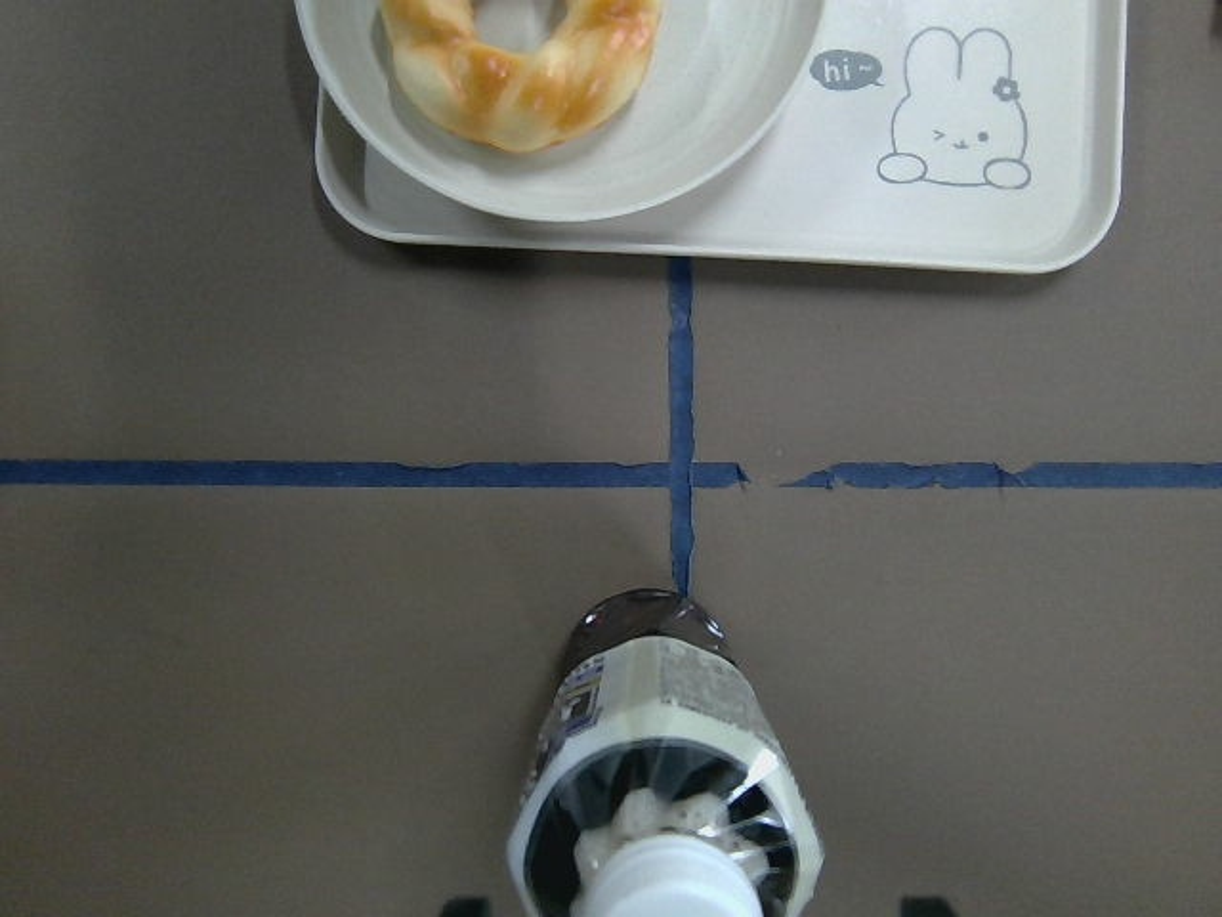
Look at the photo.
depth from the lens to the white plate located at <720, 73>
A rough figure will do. Around 0.35 m
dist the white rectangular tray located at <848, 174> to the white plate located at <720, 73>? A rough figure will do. Around 0.06 m
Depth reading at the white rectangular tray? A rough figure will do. Around 0.35 m
